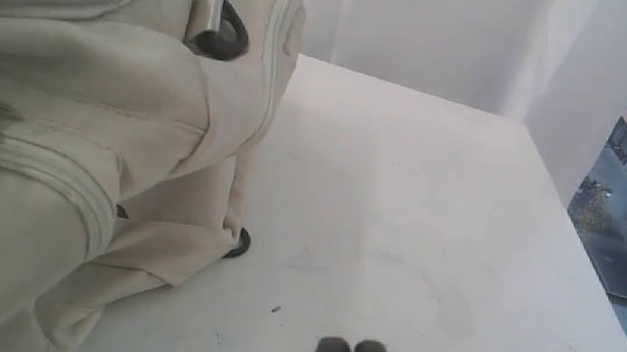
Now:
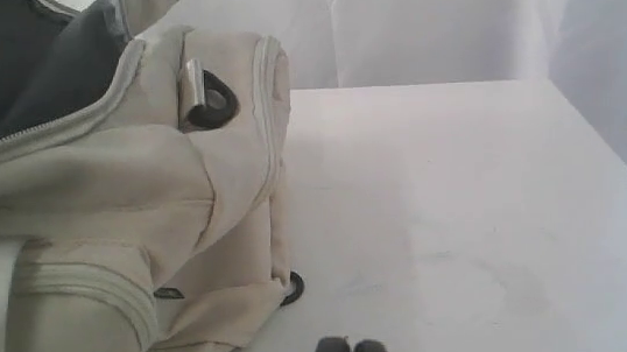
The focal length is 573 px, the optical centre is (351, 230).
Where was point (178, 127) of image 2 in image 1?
[186, 46]
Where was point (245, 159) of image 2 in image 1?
[245, 101]
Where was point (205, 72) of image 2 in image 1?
[225, 1]
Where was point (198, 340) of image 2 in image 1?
[132, 266]
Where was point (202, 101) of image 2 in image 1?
[215, 28]
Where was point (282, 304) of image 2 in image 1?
[225, 256]
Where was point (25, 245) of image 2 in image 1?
out of view
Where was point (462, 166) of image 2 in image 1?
[428, 178]
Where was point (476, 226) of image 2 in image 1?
[427, 239]
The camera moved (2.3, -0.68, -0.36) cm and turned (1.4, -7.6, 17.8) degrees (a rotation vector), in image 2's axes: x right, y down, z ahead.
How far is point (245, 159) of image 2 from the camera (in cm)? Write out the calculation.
In image 1: (245, 101)
Lens distortion: small
With the camera's turn undone = (245, 101) rotated by (-1.4, 7.6, -17.8) degrees = (290, 144)
Disparity in x = 290 − 245 = 45 px
Pixels from centre = 290 − 351 = -61 px
Depth = (focal length × move right − pixels from centre × move ahead) / disparity = (573 × 2.3 − (-61) × (-0.36)) / 45 = (1317.9 − 21.96) / 45 = 1295.94 / 45 = 28.8 cm
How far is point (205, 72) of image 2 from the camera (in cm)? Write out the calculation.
In image 1: (225, 1)
Lens distortion: small
With the camera's turn undone = (225, 1) rotated by (-1.4, 7.6, -17.8) degrees = (243, 59)
Disparity in x = 243 − 205 = 38 px
Pixels from centre = 243 − 351 = -108 px
Depth = (focal length × move right − pixels from centre × move ahead) / disparity = (573 × 2.3 − (-108) × (-0.36)) / 38 = (1317.9 − 38.88) / 38 = 1279.02 / 38 = 33.7 cm
